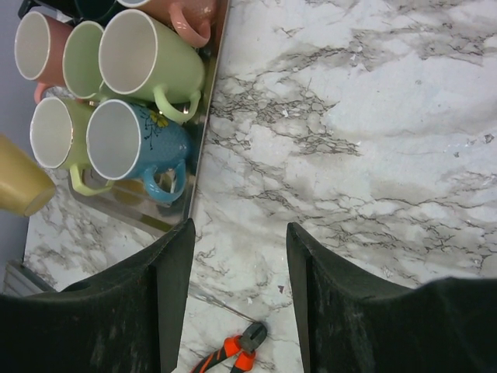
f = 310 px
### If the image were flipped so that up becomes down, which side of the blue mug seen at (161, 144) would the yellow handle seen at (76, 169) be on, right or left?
Left.

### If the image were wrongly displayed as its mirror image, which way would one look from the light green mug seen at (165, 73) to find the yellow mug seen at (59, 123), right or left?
Right.

